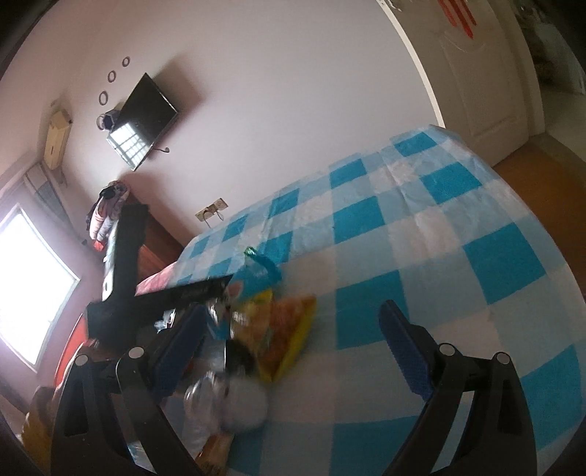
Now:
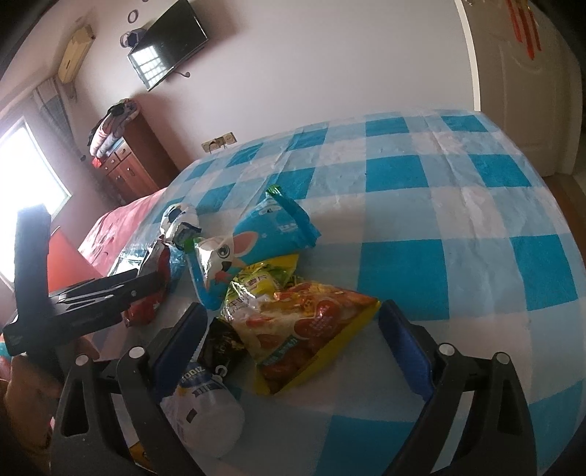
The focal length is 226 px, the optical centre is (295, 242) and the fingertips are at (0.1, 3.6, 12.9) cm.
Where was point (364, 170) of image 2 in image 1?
[332, 224]
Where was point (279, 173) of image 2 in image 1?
[266, 242]
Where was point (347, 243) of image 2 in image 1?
[324, 293]
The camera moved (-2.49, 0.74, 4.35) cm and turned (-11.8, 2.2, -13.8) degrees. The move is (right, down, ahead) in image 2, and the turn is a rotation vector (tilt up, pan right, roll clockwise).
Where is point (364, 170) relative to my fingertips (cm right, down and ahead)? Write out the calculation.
Match in image 1: (332, 224)
Lens distortion: too large to triangulate
Estimated depth: about 20.6 cm
Right of the camera: about 6.8 cm
Down from the camera: about -7.0 cm
From the fingertips = (right, down, depth) - fingertips = (6.8, -7.0, 20.6) - (0.1, 3.6, 12.9) = (6.7, -10.6, 7.7) cm
Between the fingers? no
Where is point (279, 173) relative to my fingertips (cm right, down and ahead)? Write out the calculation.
Match in image 1: (266, 242)
Lens distortion: small
With the camera's turn undone = (266, 242) rotated by (11.8, -2.2, 13.8) degrees = (263, 187)
Parallax in x = 263 - 279 = -16 px
Pixels from centre = 263 - 295 = -32 px
Depth = (focal length * move right - pixels from centre * move ahead) / parallax = (226 * (-2.49) - (-32) * 4.35) / (-16) = (-562.74 - (-139.2)) / (-16) = -423.54 / (-16) = 26.5 cm
Right of the camera: about -1.9 cm
Down from the camera: about -8.3 cm
From the fingertips = (right, down, depth) - fingertips = (-1.9, -8.3, 26.5) - (0.1, 3.6, 12.9) = (-2.0, -11.9, 13.6) cm
Between the fingers? no
